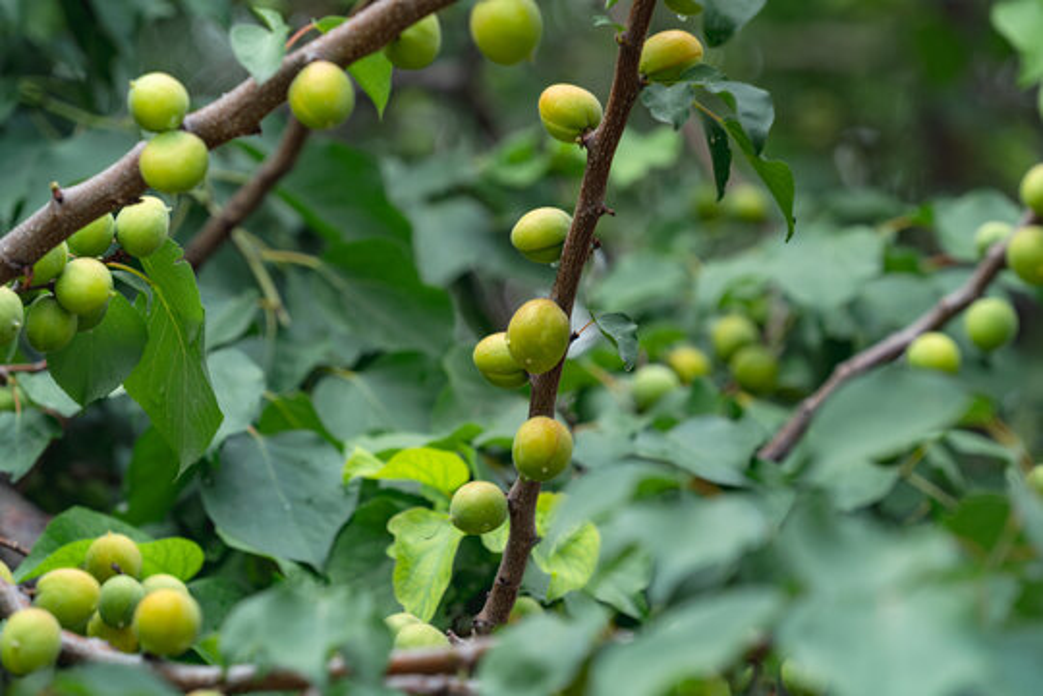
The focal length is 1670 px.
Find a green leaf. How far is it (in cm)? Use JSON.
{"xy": [176, 360], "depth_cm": 74.7}
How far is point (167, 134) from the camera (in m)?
0.66
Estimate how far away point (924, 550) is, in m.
0.51
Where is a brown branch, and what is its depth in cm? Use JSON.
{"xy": [887, 350], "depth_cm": 105.3}
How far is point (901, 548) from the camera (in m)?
0.52
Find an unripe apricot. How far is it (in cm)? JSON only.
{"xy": [537, 335], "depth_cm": 66.3}
